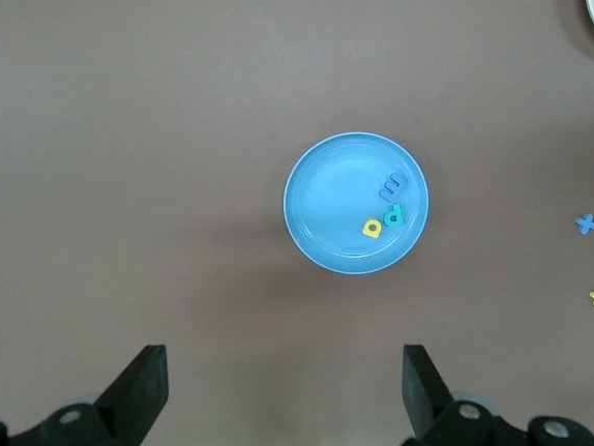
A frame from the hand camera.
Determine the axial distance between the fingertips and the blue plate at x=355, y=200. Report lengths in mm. 403 millimetres.
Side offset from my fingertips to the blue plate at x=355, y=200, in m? Right by 0.07 metres.
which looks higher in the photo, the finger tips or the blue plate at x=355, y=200 The blue plate at x=355, y=200.
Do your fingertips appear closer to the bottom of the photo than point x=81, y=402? No.
